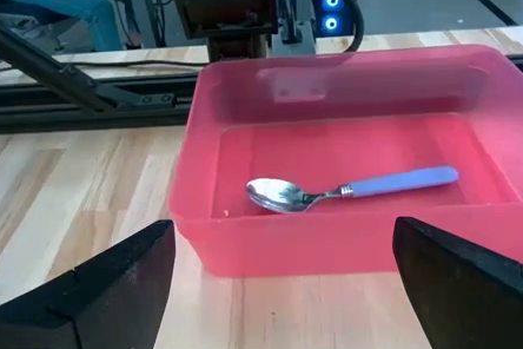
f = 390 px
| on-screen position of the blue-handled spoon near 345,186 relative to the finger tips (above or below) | above |
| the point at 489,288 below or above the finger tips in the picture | below |
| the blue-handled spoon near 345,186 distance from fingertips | 19 cm |
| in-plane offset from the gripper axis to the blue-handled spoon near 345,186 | right 6 cm, then down 6 cm |
